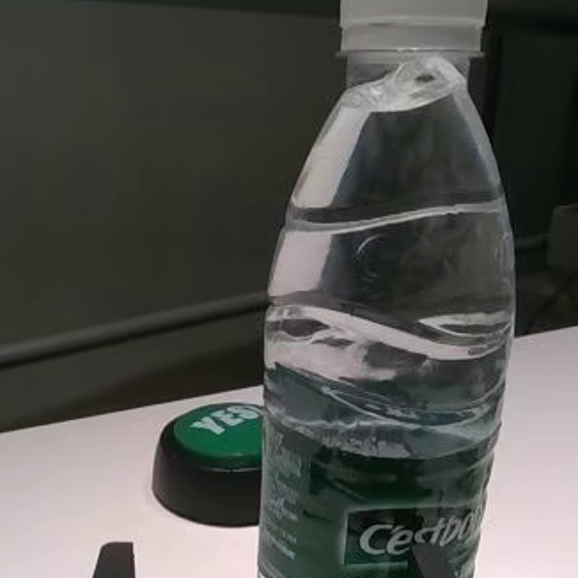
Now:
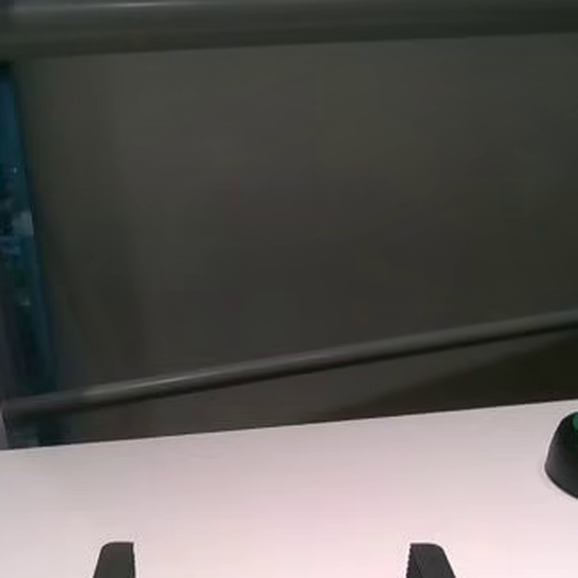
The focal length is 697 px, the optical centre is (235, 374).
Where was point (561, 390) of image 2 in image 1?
[247, 372]
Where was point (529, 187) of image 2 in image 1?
[197, 169]
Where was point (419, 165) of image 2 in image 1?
[78, 143]
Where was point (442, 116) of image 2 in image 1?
[98, 90]
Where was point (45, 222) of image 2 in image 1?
out of view
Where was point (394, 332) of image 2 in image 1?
[69, 324]
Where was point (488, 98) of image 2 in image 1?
[146, 74]
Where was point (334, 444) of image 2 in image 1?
out of view
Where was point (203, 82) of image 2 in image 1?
out of view
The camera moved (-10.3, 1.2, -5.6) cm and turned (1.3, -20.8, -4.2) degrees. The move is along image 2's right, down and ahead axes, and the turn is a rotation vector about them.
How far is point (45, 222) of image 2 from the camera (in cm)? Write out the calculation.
Match in image 1: out of view, so can't triangulate
Depth by eye ≈ 84.8 cm
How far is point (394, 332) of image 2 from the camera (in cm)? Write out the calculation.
Match in image 1: (69, 324)
Lens distortion: small
Without the rotation = (69, 324) rotated by (-1.3, 20.8, 4.2) degrees = (329, 338)
Disparity in x = 329 − 394 = -65 px
Pixels from centre = 329 − 235 = 94 px
Depth = (focal length × move right − pixels from centre × move ahead) ÷ disparity = (697 × (-10.3) − 94 × (-5.6)) ÷ (-65) = (-7179.1 − (-526.4)) ÷ (-65) = -6652.7 ÷ (-65) = 102.3 cm
